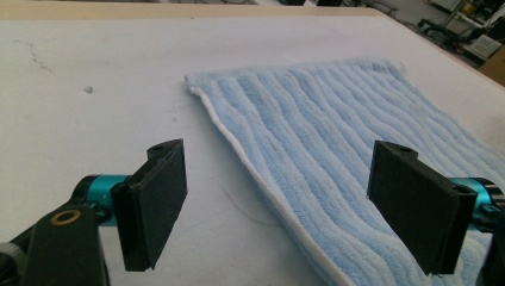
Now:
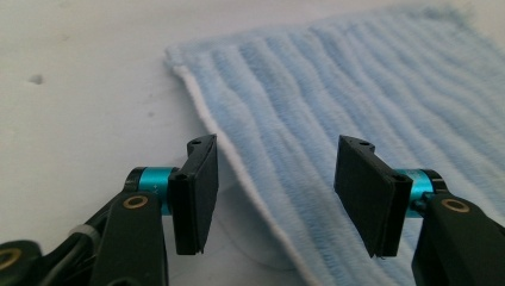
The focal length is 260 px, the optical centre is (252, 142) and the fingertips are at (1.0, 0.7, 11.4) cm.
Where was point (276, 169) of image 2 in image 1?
[265, 161]
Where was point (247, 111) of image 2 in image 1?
[245, 120]
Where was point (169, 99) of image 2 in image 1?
[187, 110]
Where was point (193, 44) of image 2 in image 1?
[204, 74]
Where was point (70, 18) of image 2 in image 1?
[110, 49]
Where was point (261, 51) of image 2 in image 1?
[254, 83]
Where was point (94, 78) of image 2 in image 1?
[131, 92]
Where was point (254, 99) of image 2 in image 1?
[249, 114]
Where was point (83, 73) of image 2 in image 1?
[123, 88]
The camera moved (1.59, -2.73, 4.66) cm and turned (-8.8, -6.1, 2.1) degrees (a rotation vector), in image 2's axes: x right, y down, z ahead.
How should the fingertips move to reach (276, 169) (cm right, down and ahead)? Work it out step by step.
Same point in image 1: (265, 161)
Lens distortion: small
Without the rotation = (265, 161) rotated by (8.8, 6.1, -2.1) degrees = (293, 120)
Parallax in y = 120 − 169 = -49 px
Pixels from centre = 120 − 142 = -22 px
Depth = (focal length × move down − pixels from centre × move ahead) / parallax = (260 × (-2.73) − (-22) × 4.66) / (-49) = (-709.8 − (-102.52)) / (-49) = -607.28 / (-49) = 12.4 cm
Right of the camera = (x − centre x) × depth / focal length = (276 − 252) × 12.4 / 260 = 1.1 cm
Down from the camera = (y − centre y) × depth / focal length = (169 − 142) × 12.4 / 260 = 1.3 cm
From the fingertips = (right, down, depth) − fingertips = (1.1, 1.3, 12.4) − (1.0, 0.7, 11.4) = (0.1, 0.6, 1.0) cm
Between the fingers? maybe
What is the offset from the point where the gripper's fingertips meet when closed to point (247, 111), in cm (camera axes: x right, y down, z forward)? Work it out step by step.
Same point in image 1: (245, 120)
Lens distortion: small
Without the rotation = (245, 120) rotated by (8.8, 6.1, -2.1) degrees = (271, 79)
Parallax in y = 79 − 111 = -32 px
Pixels from centre = 79 − 142 = -63 px
Depth = (focal length × move down − pixels from centre × move ahead) / parallax = (260 × (-2.73) − (-63) × 4.66) / (-32) = (-709.8 − (-293.58)) / (-32) = -416.22 / (-32) = 13.0 cm
Right of the camera = (x − centre x) × depth / focal length = (247 − 252) × 13.0 / 260 = -0.2 cm
Down from the camera = (y − centre y) × depth / focal length = (111 − 142) × 13.0 / 260 = -1.6 cm
From the fingertips = (right, down, depth) − fingertips = (-0.2, -1.6, 13.0) − (1.0, 0.7, 11.4) = (-1.2, -2.3, 1.6) cm
Between the fingers? no
